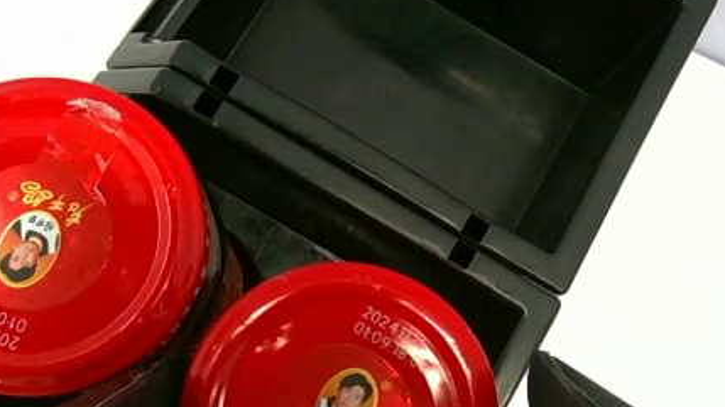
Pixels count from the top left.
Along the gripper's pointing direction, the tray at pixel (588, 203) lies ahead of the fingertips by 7.6 centimetres.
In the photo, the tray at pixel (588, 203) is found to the right of the gripper.
